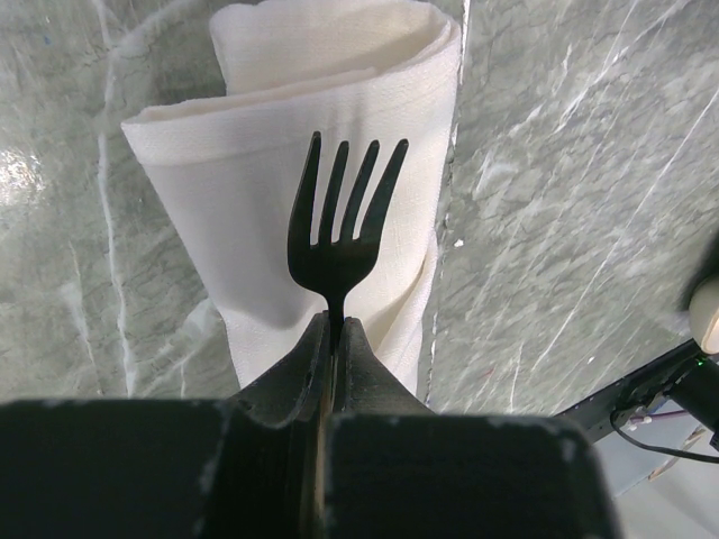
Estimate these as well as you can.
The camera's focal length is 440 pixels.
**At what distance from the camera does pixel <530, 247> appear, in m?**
about 0.242m

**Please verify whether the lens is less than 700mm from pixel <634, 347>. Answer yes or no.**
yes

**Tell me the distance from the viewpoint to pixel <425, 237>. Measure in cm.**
about 16.9cm

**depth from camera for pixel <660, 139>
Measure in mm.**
about 242mm

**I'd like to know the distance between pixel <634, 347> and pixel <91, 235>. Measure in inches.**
about 17.8in

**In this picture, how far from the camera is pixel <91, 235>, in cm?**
about 13.3cm

